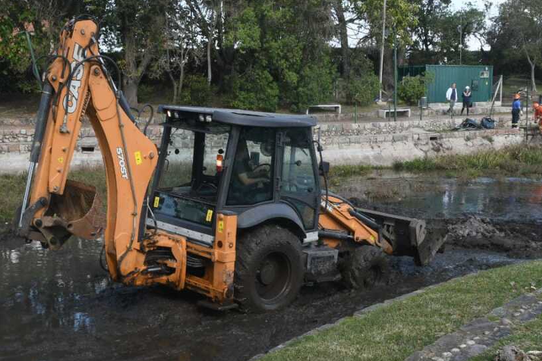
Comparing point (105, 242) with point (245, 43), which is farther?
point (245, 43)

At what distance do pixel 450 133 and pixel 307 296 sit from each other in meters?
18.1

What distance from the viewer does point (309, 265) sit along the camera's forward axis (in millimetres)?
9421

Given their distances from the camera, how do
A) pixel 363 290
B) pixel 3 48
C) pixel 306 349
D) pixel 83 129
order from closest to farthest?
1. pixel 306 349
2. pixel 363 290
3. pixel 83 129
4. pixel 3 48

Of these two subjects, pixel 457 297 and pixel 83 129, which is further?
pixel 83 129

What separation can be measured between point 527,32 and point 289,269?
35.3 m

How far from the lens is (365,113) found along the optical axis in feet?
105

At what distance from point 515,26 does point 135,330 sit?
36475mm

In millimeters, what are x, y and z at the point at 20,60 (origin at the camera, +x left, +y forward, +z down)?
(9191, 27166, -4375)

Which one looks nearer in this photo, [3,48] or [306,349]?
[306,349]

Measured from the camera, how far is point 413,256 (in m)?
11.3

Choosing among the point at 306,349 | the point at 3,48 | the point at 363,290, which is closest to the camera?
the point at 306,349

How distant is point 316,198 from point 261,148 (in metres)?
1.20

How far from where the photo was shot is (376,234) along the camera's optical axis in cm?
1074

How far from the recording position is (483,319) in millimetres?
7324

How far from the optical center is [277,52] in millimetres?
29371

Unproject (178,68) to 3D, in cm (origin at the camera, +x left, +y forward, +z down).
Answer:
(402, 3219, -483)

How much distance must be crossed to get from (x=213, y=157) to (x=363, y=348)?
11.0 feet

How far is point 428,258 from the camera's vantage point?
11535 mm

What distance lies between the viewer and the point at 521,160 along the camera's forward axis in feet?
82.3

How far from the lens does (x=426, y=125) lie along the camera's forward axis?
28.5 metres

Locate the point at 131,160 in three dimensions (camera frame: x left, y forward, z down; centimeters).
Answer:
(158, 832, -22)

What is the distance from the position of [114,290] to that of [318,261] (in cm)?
274
